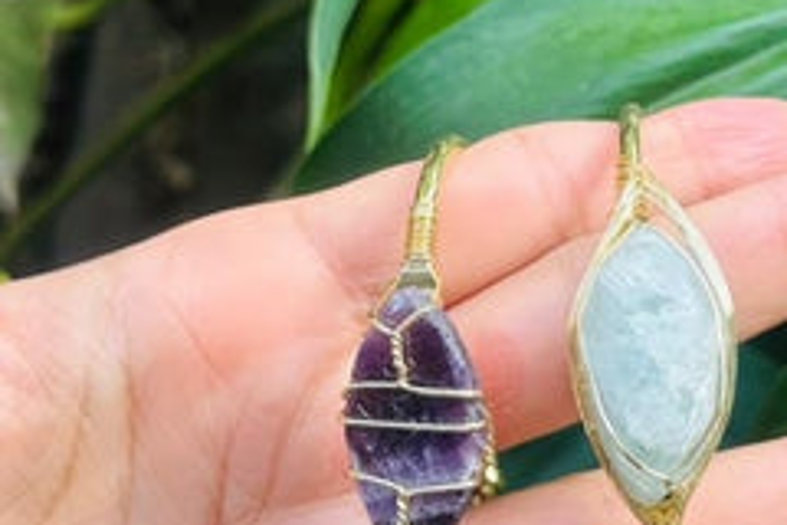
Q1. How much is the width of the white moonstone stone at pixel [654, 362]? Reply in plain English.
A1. The white moonstone stone at pixel [654, 362] is roughly 1.7 centimeters across.

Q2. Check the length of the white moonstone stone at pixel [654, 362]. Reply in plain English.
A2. Judging from the image, the white moonstone stone at pixel [654, 362] is about 3.4 centimeters long.

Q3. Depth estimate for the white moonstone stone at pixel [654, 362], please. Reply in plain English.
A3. The camera sees the white moonstone stone at pixel [654, 362] at a depth of 37.6 centimeters.

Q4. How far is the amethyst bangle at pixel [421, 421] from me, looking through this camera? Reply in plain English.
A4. The amethyst bangle at pixel [421, 421] has a depth from the camera of 38.2 centimeters.

